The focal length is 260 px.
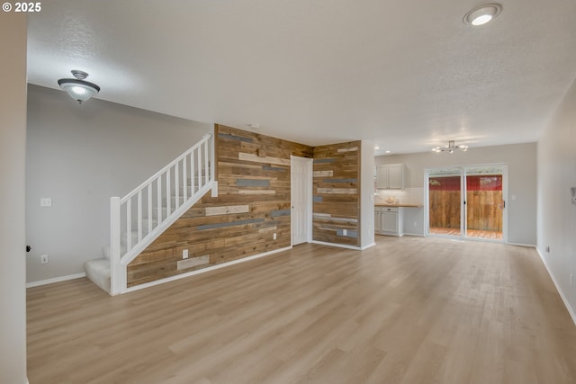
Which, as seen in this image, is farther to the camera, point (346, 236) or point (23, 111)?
point (346, 236)

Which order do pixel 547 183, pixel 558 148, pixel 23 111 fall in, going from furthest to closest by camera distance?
1. pixel 547 183
2. pixel 558 148
3. pixel 23 111

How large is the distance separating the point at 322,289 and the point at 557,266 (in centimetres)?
317

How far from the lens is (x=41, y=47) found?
83.4 inches

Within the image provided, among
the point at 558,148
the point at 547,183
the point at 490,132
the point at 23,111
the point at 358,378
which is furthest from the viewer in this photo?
the point at 490,132

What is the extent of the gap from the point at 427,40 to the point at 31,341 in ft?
13.5

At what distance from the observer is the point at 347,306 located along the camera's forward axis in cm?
303

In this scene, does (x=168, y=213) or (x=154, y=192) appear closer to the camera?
(x=168, y=213)

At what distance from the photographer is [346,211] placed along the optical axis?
6.10 metres

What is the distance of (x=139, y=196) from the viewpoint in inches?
141

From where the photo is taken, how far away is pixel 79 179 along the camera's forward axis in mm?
4027

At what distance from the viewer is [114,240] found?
10.9ft

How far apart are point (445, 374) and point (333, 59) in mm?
2603

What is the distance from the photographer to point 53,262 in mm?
3791

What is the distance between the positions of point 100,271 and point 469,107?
5.45 m

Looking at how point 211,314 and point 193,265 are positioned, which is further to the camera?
point 193,265

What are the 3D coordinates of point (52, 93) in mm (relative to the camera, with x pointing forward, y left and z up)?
(3762, 3355, 1411)

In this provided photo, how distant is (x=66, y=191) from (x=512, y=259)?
7820 millimetres

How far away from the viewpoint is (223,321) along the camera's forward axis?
8.77 ft

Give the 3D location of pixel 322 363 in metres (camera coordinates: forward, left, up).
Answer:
(2.02, -0.27, -1.32)

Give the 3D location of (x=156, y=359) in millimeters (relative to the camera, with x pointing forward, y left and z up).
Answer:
(2072, 1035, -1315)

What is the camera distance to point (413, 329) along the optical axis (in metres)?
2.51

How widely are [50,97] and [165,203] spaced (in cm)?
218
